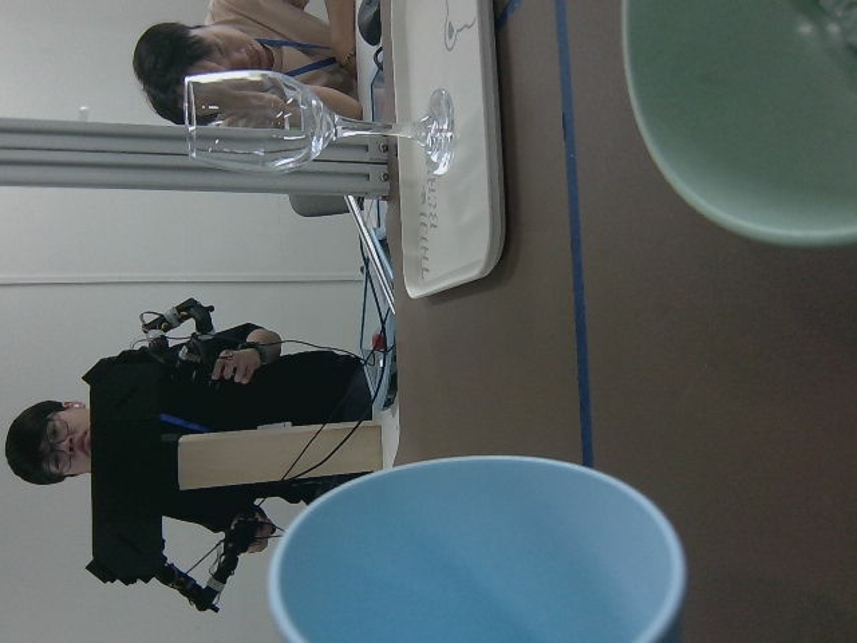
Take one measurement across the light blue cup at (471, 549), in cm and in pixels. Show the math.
Real size ≈ 9.7 cm
Edges: (277, 549), (680, 549)
Size in the image = 680 − 277 = 403 px
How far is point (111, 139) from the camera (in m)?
0.608
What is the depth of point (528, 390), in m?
0.377
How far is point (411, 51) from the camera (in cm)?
59.1
